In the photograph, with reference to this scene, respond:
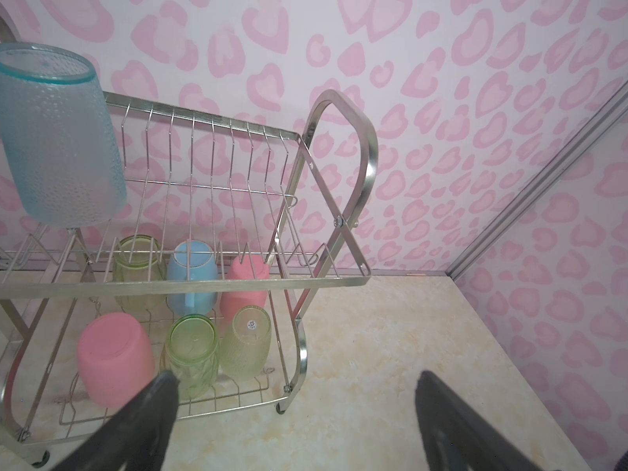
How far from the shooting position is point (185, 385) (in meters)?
0.32

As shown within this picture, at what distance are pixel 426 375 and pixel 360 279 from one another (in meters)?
0.14

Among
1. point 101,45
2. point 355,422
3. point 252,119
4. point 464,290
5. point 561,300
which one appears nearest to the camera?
point 101,45

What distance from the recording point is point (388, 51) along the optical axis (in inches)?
16.78

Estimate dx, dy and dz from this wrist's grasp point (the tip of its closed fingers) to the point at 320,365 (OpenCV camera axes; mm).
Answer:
(19, 184, 418)

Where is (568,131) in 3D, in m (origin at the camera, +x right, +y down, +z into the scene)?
(0.569, -0.220, 0.642)

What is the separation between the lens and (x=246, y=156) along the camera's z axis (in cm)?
46.3

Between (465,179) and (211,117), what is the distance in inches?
23.24

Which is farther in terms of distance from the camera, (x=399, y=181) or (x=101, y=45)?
(x=399, y=181)

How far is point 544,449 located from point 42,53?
0.93m

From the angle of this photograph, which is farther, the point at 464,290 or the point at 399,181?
the point at 464,290

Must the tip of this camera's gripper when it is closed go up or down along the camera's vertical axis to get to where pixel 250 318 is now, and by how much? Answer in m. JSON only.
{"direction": "down", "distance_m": 0.056}

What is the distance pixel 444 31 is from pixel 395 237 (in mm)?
427

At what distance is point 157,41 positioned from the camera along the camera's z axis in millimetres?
326

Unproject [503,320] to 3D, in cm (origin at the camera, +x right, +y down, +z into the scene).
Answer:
(53.5, 22.7, 79.6)

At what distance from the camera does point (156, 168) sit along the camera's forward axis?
0.42 metres

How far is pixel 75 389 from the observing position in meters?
0.35

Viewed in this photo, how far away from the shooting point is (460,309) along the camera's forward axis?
78.4 centimetres

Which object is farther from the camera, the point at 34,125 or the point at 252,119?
the point at 252,119

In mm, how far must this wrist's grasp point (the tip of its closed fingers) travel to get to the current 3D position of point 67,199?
234

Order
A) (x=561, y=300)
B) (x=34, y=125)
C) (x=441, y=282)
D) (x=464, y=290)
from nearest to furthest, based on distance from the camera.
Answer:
(x=34, y=125), (x=561, y=300), (x=441, y=282), (x=464, y=290)

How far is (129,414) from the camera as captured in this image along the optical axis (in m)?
0.07

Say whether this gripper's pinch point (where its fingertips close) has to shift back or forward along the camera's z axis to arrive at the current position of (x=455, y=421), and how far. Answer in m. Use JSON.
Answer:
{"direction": "back", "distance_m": 0.020}

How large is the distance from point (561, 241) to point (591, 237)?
0.05 meters

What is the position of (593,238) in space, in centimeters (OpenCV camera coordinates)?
(62.6, 0.6, 64.8)

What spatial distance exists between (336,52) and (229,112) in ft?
0.61

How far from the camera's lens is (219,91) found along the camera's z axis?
0.38 metres
